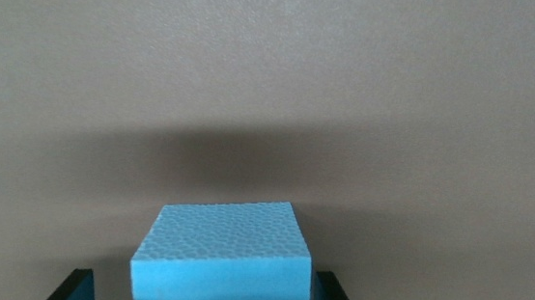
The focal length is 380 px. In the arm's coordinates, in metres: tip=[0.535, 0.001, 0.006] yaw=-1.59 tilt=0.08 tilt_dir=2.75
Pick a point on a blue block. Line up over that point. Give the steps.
Blue block: at (222, 270)
Where the gripper would land: (205, 278)
Offset right in the picture: about 0.010 m
Offset up in the picture: about 0.027 m
Picture right, in the arm's axes = (cos(yaw), sin(yaw)) = (cos(-1.59), sin(-1.59)) = (-0.019, -1.000)
Picture up, in the arm's axes = (-sin(yaw), cos(yaw)) = (1.000, -0.019)
Move = offset right * picture right + offset up * picture up = 0.010 * (-0.019, -1.000) + 0.027 * (1.000, -0.019) = (0.027, -0.011) m
Goal = tip + move = (0.535, 0.001) + (0.027, -0.011) = (0.562, -0.010) m
Distance to move = sqrt(0.027^2 + (-0.011)^2) = 0.029 m
Lined up already (within 0.02 m)? 0.029 >= 0.02, so no
